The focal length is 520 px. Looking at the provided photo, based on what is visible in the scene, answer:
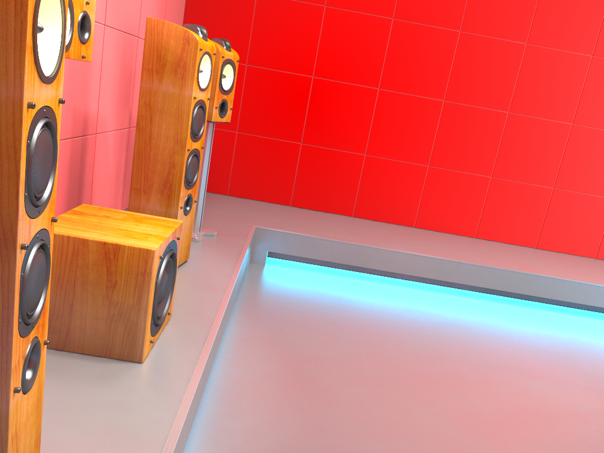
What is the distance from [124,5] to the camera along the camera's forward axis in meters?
2.60

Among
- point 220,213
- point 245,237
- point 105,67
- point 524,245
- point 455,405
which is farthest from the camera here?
point 524,245

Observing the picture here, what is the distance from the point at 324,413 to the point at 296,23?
9.43 feet

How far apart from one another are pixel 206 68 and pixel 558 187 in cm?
306

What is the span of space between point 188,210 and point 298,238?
3.73 feet

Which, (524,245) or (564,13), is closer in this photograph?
(564,13)

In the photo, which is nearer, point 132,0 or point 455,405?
point 455,405

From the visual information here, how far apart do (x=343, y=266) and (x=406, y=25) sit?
1.81 metres

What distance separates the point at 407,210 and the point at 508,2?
1661 mm

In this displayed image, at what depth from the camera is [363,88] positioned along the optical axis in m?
3.91

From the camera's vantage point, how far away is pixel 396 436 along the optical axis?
6.08ft

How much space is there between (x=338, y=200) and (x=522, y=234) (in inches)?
59.2

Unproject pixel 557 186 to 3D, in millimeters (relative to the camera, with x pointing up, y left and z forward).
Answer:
(315, -1992, 4084)

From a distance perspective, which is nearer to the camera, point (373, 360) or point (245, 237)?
point (373, 360)

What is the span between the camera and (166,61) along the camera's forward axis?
210cm

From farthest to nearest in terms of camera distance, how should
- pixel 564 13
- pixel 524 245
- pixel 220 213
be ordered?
1. pixel 524 245
2. pixel 564 13
3. pixel 220 213

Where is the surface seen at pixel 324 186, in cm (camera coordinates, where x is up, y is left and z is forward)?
(32, -17, 409)

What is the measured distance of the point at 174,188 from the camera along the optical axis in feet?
7.26

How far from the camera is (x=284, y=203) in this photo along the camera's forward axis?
4.12m

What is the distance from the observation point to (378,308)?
3.03 m

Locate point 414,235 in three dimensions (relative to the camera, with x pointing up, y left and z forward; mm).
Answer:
(-64, -840, 3910)

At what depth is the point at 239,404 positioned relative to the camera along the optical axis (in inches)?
73.7

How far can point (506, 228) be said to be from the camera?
4168mm
